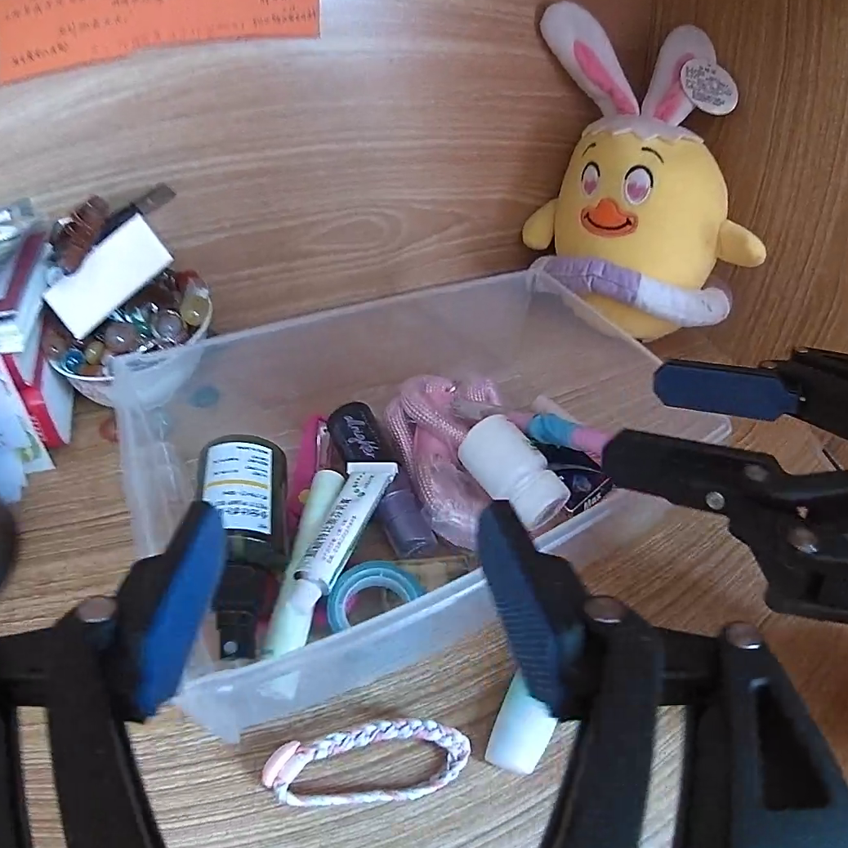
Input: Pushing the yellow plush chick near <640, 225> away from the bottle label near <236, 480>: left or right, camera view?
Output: right
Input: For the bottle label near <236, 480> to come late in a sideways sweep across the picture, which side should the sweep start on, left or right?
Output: right
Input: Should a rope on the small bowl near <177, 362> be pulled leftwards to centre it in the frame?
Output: no
